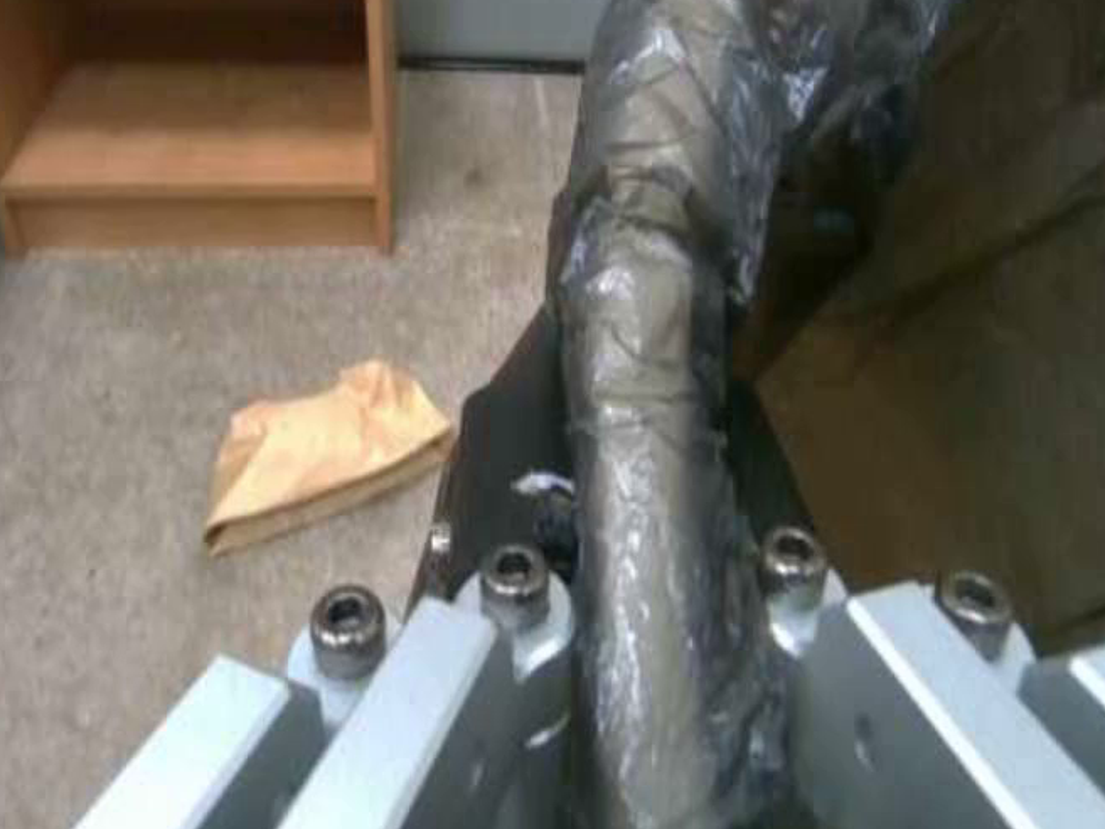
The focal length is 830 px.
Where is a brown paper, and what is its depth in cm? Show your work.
Pixel: (307, 457)
Endpoints: (211, 490), (435, 406)
Apparent size = sqrt((435 - 211)^2 + (490 - 406)^2) = 239 px
Actual size ≈ 17.8 cm
Distance from the camera = focal length * actual size / apparent size = 830 * 17.8 / 239 = 61.8 cm
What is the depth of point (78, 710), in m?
0.560
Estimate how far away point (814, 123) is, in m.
0.147
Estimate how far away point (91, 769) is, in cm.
53.7
